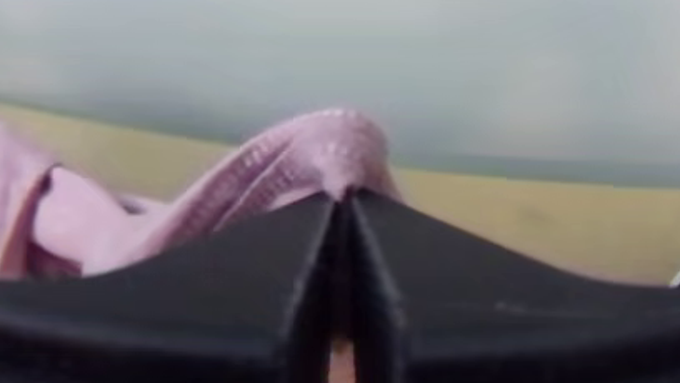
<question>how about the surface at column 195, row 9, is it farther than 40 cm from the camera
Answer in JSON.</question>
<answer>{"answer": true}</answer>
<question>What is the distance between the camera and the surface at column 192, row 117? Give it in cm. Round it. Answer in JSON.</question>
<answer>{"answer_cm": 72}</answer>
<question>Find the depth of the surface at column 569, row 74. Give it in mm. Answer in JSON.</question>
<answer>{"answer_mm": 512}</answer>
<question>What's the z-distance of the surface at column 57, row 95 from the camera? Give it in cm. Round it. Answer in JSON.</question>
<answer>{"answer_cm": 79}</answer>
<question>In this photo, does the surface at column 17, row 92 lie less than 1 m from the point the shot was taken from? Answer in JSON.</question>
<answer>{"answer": true}</answer>
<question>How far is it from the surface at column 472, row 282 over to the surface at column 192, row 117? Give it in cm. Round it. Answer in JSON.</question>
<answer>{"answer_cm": 70}</answer>
